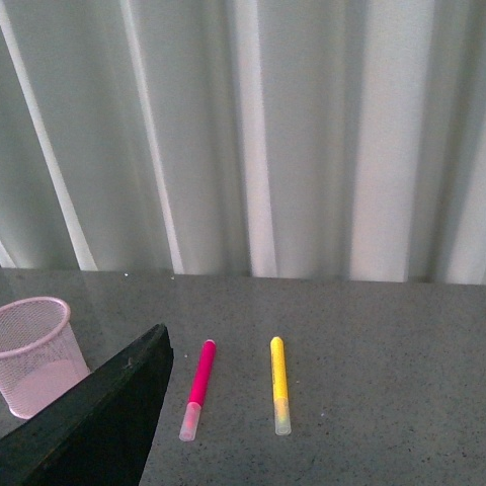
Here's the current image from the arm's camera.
### I'm trying to figure out the layout here. Is the cup @ <29, 354> on the left or the right of the pink pen @ <197, 387> in the photo?
left

### Is the gripper's fingertip position past the pink pen @ <197, 387> after moving 30 cm forward? True or false?
True

